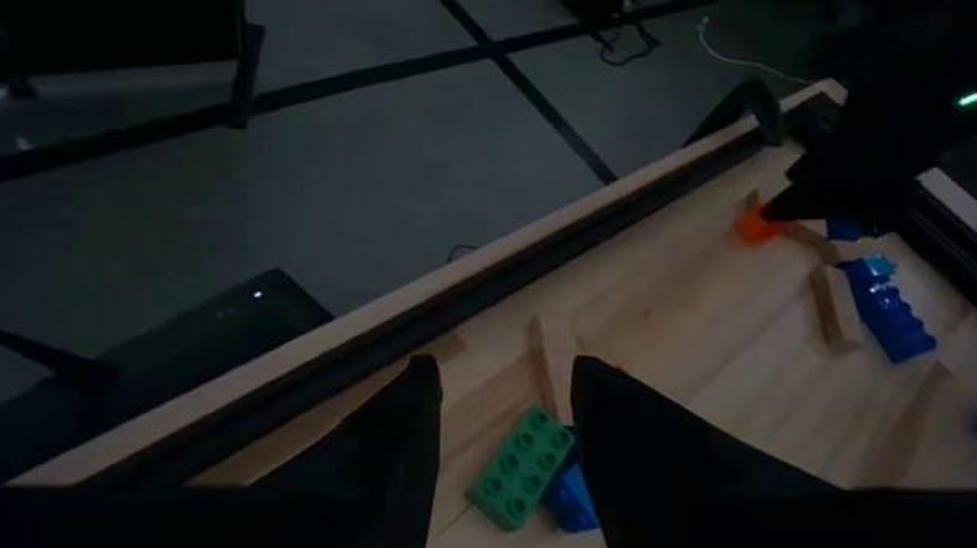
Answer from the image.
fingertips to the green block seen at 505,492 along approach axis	0.128 m
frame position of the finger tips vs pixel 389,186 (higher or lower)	lower
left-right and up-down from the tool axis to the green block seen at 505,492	right 0.011 m and down 0.138 m
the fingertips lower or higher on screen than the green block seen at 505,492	higher
